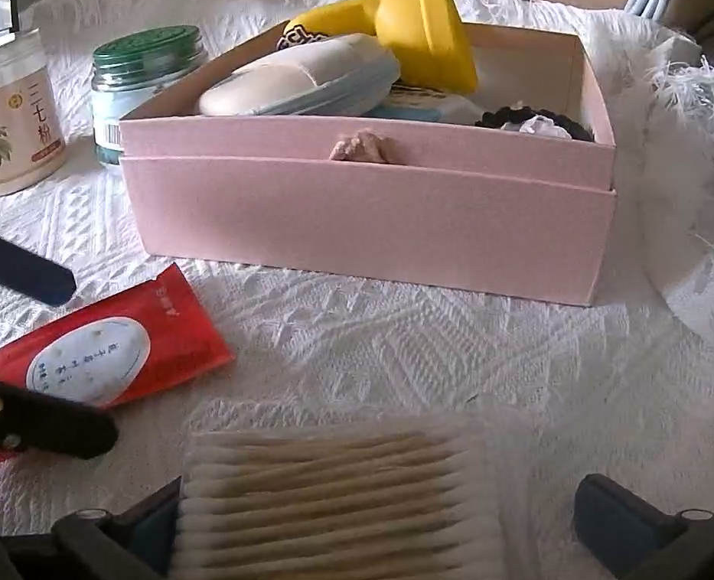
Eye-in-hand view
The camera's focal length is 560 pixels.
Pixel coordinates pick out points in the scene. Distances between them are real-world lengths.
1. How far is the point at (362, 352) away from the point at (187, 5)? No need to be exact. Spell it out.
forty centimetres
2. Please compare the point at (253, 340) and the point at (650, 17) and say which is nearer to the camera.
the point at (253, 340)
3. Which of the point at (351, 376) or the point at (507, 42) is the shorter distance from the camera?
the point at (351, 376)
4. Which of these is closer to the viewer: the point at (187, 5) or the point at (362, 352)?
the point at (362, 352)
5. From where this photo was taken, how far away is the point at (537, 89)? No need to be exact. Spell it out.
thirty-two centimetres
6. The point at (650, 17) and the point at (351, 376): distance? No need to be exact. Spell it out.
thirty-six centimetres
